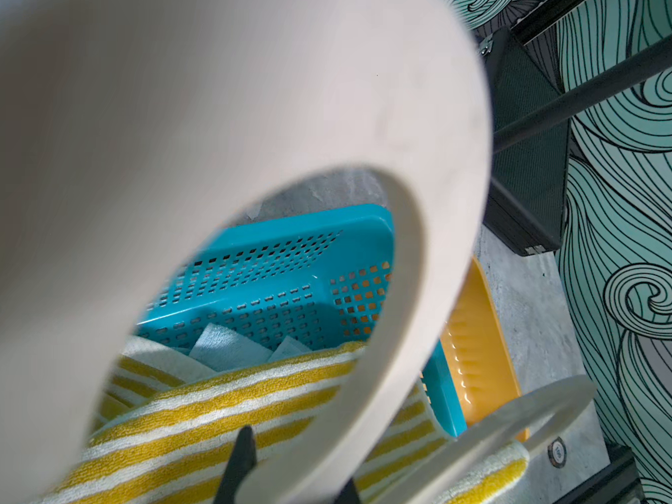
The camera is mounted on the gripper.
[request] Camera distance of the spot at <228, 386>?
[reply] 9.2 in
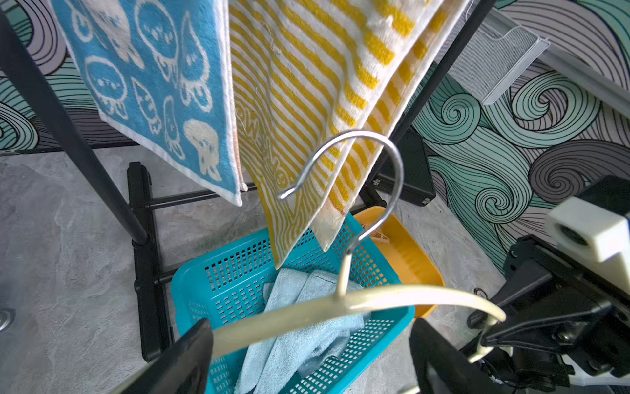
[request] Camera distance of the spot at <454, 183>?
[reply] 30.6 in
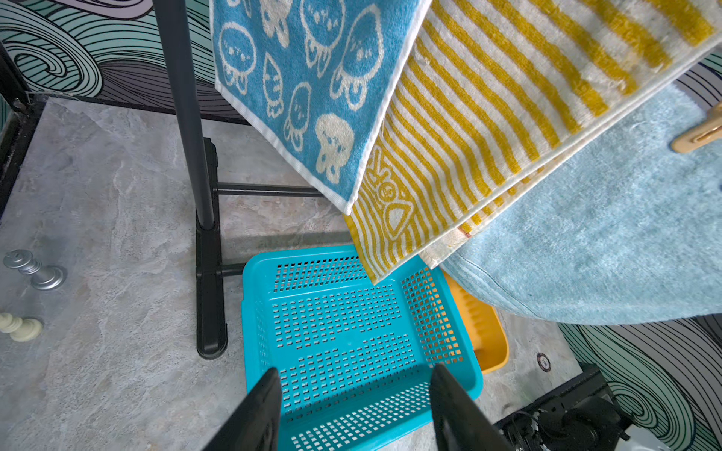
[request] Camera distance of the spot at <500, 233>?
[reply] 11.0 in
